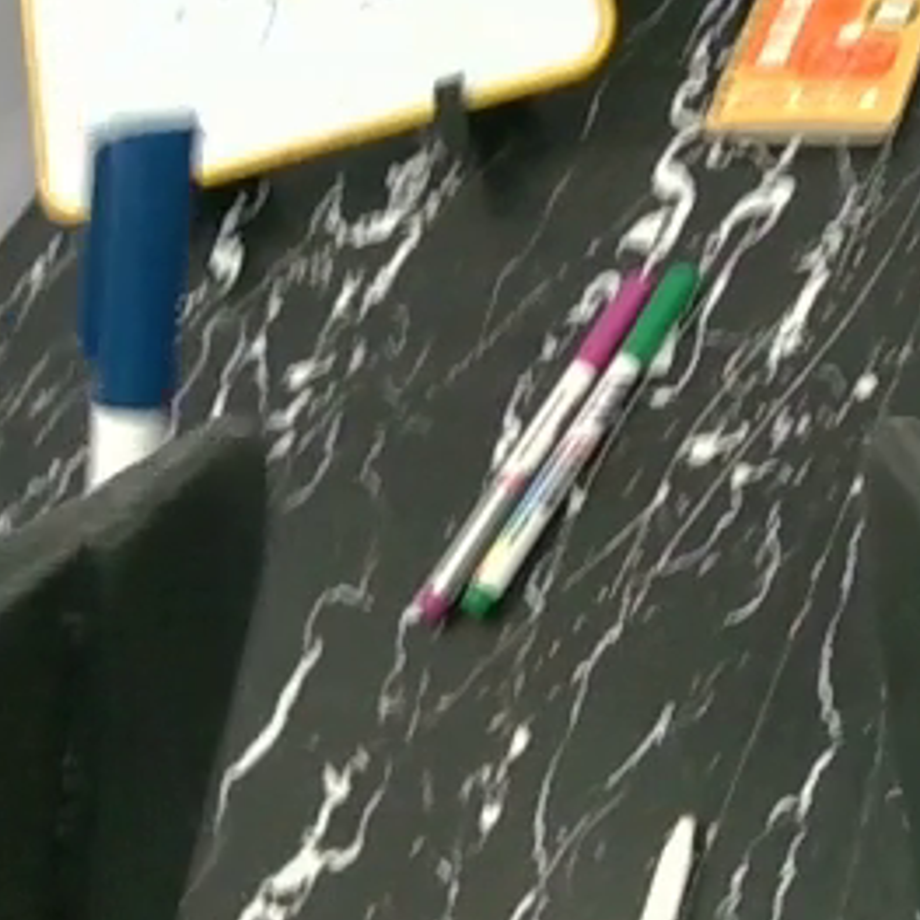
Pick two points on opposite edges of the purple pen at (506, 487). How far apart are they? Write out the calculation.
Physical span ≈ 14.5 cm
Endpoints: (423, 618), (646, 271)
Apparent span = √((646 − 423)² + (618 − 271)²) = 412 px
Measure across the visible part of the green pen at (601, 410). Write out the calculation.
Physical span ≈ 14.4 cm
Endpoints: (470, 614), (693, 267)
Apparent span = √((693 − 470)² + (614 − 267)²) = 412 px
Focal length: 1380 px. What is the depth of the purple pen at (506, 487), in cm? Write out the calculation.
Distance from the camera = focal length × physical span ÷ apparent span = 1380 × 14.5 ÷ 412 = 48.6 cm
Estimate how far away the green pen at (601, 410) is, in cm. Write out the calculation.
Distance from the camera = focal length × physical span ÷ apparent span = 1380 × 14.4 ÷ 412 = 48.2 cm
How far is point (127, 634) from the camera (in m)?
0.10
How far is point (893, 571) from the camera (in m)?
0.13
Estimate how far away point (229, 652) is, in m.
0.13
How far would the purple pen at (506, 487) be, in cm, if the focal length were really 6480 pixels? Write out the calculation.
Distance from the camera = focal length × physical span ÷ apparent span = 6480 × 14.5 ÷ 412 = 228.1 cm
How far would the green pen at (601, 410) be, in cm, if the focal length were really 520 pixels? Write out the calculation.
Distance from the camera = focal length × physical span ÷ apparent span = 520 × 14.4 ÷ 412 = 18.2 cm
